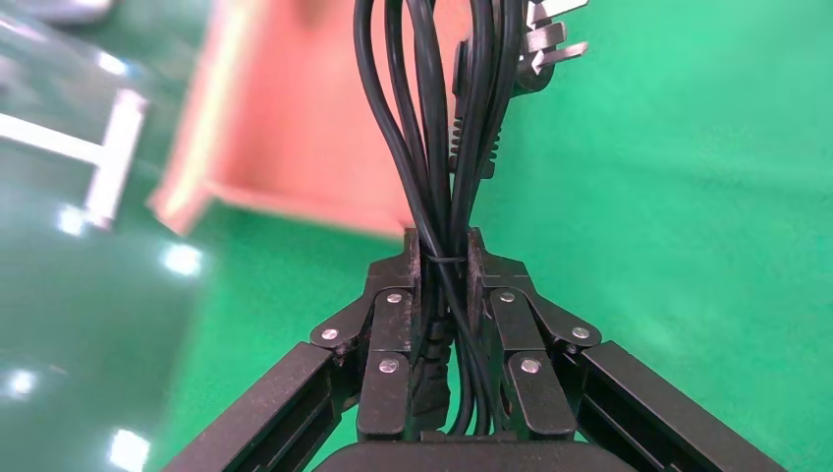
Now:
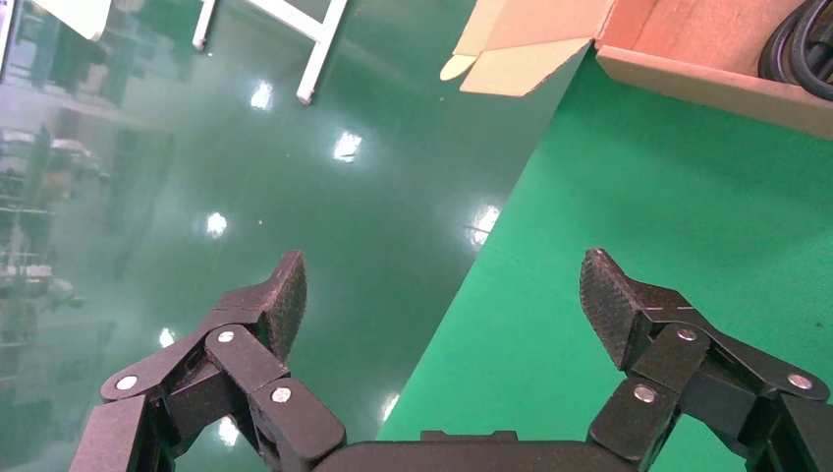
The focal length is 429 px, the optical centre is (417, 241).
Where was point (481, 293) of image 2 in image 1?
[190, 398]
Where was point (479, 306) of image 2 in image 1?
[191, 411]
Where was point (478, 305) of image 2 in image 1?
[190, 410]
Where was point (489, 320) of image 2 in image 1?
[200, 421]
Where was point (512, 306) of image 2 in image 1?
[213, 403]
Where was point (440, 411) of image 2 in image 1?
out of view
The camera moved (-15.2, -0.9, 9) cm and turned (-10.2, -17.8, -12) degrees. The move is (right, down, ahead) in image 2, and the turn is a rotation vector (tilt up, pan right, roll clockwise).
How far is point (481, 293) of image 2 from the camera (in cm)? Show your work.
Same point in image 1: (190, 398)
Lens distortion: small
Without the rotation = (190, 398) rotated by (10.2, 17.8, 12) degrees = (330, 274)
Parallax in x = 330 - 481 = -151 px
Pixels from centre = 330 - 417 = -87 px
Depth = (focal length * move right - pixels from centre * move ahead) / parallax = (429 * (-15.2) - (-87) * 9) / (-151) = (-6520.8 - (-783)) / (-151) = -5737.8 / (-151) = 38.0 cm
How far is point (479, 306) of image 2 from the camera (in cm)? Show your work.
Same point in image 1: (191, 411)
Lens distortion: small
Without the rotation = (191, 411) rotated by (10.2, 17.8, 12) degrees = (329, 285)
Parallax in x = 329 - 479 = -150 px
Pixels from centre = 329 - 417 = -88 px
Depth = (focal length * move right - pixels from centre * move ahead) / parallax = (429 * (-15.2) - (-88) * 9) / (-150) = (-6520.8 - (-792)) / (-150) = -5728.8 / (-150) = 38.2 cm
